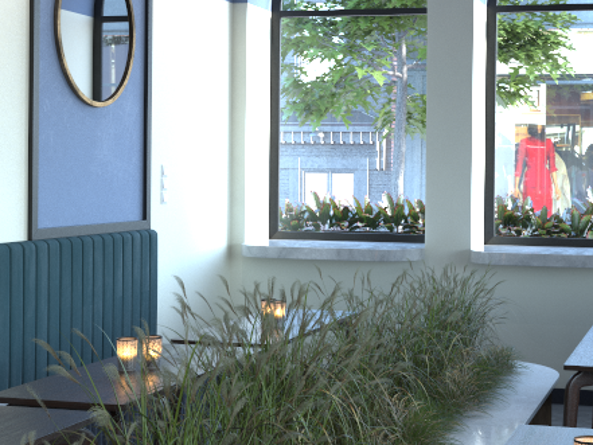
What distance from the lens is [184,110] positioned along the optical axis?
7.70 meters

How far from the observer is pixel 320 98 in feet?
28.6

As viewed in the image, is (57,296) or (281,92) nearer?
(57,296)

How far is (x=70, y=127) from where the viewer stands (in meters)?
6.37

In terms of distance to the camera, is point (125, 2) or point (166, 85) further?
point (166, 85)

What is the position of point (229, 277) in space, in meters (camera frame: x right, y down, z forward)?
(-0.47, 0.38, 8.47)

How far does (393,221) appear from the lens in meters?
8.59

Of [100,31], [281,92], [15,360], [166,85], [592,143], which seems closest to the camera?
[15,360]

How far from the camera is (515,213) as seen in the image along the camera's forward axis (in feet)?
27.2

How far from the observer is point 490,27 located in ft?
27.2

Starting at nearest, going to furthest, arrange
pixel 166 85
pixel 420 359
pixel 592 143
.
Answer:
1. pixel 420 359
2. pixel 166 85
3. pixel 592 143

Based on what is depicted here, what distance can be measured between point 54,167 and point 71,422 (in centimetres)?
281

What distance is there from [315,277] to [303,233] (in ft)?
2.00

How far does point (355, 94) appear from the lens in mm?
8642

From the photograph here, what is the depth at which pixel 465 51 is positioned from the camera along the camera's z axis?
309 inches

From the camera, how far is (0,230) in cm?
580

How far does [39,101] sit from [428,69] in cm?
289

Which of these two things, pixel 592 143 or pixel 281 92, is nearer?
pixel 592 143

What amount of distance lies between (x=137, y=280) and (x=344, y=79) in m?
2.51

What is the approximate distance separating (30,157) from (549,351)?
143 inches

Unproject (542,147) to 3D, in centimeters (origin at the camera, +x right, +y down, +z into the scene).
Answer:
(172, -53, 821)

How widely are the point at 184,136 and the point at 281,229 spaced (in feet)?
4.73

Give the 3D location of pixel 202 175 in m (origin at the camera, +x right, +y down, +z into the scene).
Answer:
(-0.62, -0.31, 7.99)
